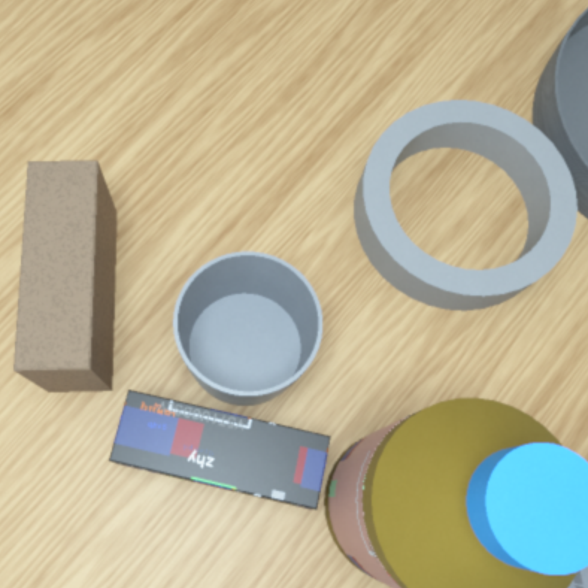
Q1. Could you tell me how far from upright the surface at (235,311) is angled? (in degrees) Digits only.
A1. 90

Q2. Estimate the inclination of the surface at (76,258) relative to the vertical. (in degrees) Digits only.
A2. 90

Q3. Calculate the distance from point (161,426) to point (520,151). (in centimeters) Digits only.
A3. 22

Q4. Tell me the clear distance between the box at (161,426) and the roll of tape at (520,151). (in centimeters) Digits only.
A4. 8

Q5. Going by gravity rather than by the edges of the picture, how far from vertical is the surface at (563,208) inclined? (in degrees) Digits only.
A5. 90

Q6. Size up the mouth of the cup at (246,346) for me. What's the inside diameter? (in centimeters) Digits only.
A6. 6

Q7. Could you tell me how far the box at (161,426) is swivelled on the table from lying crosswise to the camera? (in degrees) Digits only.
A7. 11

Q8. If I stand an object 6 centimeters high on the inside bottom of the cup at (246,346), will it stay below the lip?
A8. no

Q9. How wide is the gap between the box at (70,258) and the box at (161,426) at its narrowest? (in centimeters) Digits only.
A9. 1

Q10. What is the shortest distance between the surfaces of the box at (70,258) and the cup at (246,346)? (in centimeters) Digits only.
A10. 3

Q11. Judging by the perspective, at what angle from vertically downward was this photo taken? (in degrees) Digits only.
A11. 19

